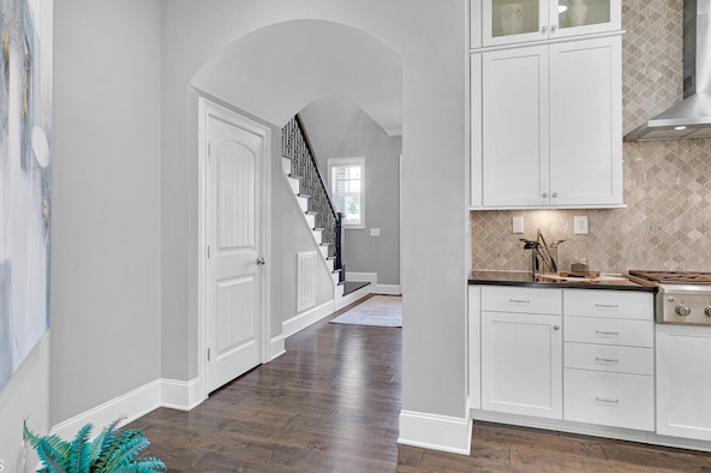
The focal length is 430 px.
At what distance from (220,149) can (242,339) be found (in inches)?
62.2

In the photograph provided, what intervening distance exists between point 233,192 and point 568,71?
2.55 m

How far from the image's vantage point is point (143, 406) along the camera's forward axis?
2.88m

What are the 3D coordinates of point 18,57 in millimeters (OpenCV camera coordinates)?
(-997, -531, 1263)

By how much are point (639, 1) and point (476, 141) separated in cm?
150

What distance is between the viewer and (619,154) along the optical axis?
2.71m

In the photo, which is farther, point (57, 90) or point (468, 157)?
point (468, 157)

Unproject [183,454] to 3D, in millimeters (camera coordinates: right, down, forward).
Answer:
(-947, 1195, 2374)

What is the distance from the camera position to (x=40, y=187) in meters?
1.58

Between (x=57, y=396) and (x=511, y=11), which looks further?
(x=511, y=11)

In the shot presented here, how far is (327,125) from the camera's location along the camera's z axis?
8.29 m

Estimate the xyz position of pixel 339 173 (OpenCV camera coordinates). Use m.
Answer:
(-0.32, -1.22, 8.33)

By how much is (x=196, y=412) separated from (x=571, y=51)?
340 centimetres

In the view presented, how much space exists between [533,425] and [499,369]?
0.41 m

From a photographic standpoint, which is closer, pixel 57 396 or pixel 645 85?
pixel 57 396

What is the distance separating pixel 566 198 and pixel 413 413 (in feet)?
5.39

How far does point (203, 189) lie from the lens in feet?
10.2

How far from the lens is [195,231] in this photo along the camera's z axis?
3052mm

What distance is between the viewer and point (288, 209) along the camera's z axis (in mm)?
4964

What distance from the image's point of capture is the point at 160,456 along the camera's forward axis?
235 cm

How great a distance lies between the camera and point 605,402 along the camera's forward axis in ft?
8.32
